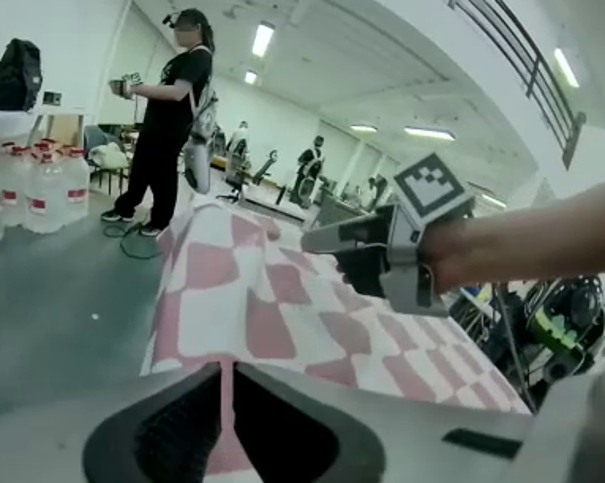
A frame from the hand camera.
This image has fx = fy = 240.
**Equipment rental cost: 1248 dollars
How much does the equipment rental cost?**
The equipment rental costs 1248 dollars.

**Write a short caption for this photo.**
People work with hand-held devices in a large, bright room.

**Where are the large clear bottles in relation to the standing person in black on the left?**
They are on the floor to the left of that person.

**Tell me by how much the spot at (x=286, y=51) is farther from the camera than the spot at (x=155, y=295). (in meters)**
approx. 2.38 m

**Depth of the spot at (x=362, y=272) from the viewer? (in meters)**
approx. 0.30 m

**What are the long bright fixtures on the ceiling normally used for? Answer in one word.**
Lighting

